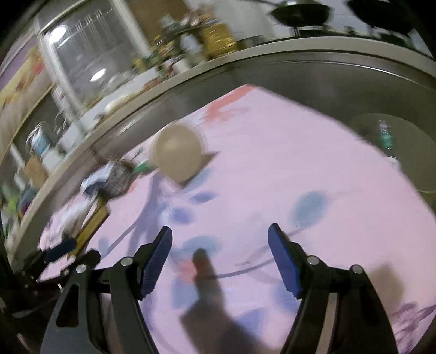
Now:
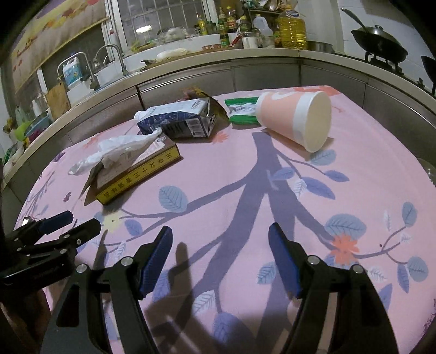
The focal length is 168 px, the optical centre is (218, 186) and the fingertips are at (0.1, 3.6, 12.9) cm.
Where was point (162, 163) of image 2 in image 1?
[97, 222]
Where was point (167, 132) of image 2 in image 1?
[101, 194]
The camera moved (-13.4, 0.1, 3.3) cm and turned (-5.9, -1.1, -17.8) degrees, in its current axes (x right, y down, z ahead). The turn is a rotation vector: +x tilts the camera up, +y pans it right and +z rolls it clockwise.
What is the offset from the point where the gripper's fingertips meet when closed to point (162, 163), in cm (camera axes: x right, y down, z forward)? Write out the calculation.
In image 1: (97, 222)
Lens distortion: too large to triangulate
Depth ≈ 19.6 cm
Right of the camera ≈ -6.9 cm
Down from the camera ≈ -2.8 cm
From the fingertips = (right, down, depth) - fingertips = (-6.9, -2.8, 19.6) - (0.1, 3.6, 12.9) = (-7.0, -6.4, 6.7) cm
Would closing now pinch that exact spot? no
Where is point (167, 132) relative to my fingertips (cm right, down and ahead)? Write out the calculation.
In image 1: (101, 194)
Lens distortion: too large to triangulate
Depth ≈ 23.1 cm
Right of the camera ≈ -7.6 cm
Down from the camera ≈ -8.0 cm
From the fingertips = (right, down, depth) - fingertips = (-7.6, -8.0, 23.1) - (0.1, 3.6, 12.9) = (-7.7, -11.6, 10.2) cm
Would closing now pinch that exact spot? no
